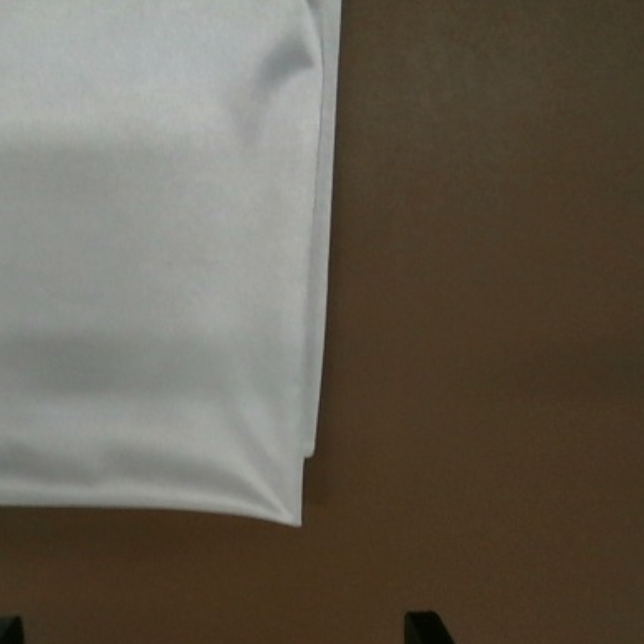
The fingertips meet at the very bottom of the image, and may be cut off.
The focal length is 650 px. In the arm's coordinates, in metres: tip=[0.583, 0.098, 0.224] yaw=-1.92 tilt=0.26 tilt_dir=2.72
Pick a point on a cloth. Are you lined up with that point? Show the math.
Cloth: pixel (27, 212)
Spot straight below the gripper: (242, 348)
Offset right in the picture ≈ -0.115 m
Offset up in the picture ≈ 0.076 m
Picture right, in the arm's axes = (cos(yaw), sin(yaw)) = (cos(-1.92), sin(-1.92)) = (-0.342, -0.940)
Picture up, in the arm's axes = (-sin(yaw), cos(yaw)) = (0.940, -0.342)
Move = offset right * picture right + offset up * picture up = -0.115 * (-0.342, -0.940) + 0.076 * (0.940, -0.342) = (0.111, 0.082) m
Target = tip + move = (0.583, 0.098) + (0.111, 0.082) = (0.694, 0.180) m
Length of the move = sqrt(0.111^2 + 0.082^2) = 0.138 m
Lined up (within 0.02 m)? 0.138 >= 0.02, so no
